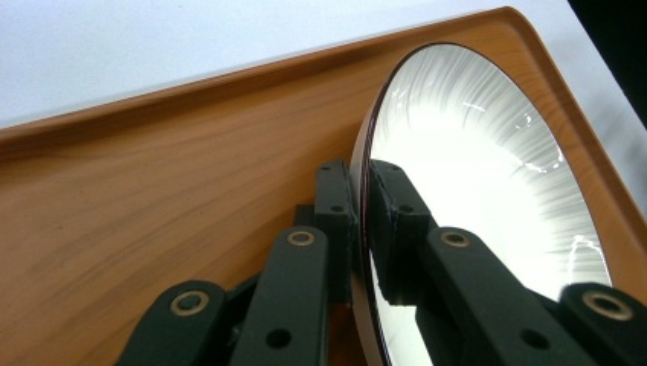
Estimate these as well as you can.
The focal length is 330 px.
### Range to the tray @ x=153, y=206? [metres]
About 0.099 metres.

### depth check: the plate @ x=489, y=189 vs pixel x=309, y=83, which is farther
That's the plate @ x=489, y=189.

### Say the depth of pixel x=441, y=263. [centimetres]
It's 6.6 centimetres away.

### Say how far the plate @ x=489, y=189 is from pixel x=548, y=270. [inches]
2.1 inches or so.

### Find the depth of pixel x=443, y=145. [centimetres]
About 16.7 centimetres from the camera.

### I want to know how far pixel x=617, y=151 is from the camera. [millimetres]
The camera is 326 millimetres from pixel x=617, y=151.

